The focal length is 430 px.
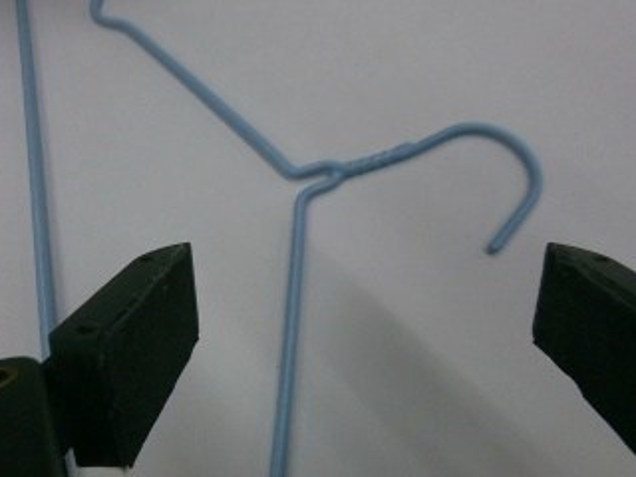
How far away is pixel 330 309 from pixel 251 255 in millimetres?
37

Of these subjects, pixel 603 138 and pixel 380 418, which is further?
pixel 603 138

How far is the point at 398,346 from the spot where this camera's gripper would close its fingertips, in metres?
0.05

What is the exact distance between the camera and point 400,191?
0.585 ft

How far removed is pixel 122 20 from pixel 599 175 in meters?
0.24

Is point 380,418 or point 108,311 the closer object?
point 108,311

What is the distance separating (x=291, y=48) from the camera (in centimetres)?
21.9

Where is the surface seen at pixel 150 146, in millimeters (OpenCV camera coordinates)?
(-73, -40, 189)

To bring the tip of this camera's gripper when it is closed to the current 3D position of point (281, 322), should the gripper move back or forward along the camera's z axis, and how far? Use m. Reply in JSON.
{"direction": "forward", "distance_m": 0.040}

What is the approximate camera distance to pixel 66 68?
8.33 inches

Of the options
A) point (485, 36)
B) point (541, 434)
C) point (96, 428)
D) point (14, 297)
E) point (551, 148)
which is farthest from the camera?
point (485, 36)

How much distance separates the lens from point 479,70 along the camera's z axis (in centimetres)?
21.2

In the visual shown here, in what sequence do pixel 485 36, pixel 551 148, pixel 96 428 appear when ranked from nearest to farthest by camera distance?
pixel 96 428
pixel 551 148
pixel 485 36

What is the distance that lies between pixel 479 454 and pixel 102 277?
0.14 meters

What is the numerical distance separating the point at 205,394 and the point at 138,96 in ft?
0.46

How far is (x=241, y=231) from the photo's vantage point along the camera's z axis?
170mm

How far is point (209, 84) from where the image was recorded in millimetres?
207

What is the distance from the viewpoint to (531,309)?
0.15 m

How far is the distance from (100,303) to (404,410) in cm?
10.3

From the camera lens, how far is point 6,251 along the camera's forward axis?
6.51 inches

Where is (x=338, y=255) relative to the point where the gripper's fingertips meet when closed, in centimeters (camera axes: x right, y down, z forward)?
(-0.3, 0.0, 5.3)

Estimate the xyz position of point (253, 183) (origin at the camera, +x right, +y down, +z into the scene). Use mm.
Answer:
(-27, -23, 180)

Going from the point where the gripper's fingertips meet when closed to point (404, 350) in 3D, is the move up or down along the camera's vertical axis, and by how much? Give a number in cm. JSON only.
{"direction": "down", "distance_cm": 3.2}

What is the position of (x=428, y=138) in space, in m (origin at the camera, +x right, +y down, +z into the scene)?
(0.049, -0.045, 0.192)

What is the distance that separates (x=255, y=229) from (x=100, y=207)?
0.06m

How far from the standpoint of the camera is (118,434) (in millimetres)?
66

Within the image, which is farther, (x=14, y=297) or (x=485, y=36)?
(x=485, y=36)
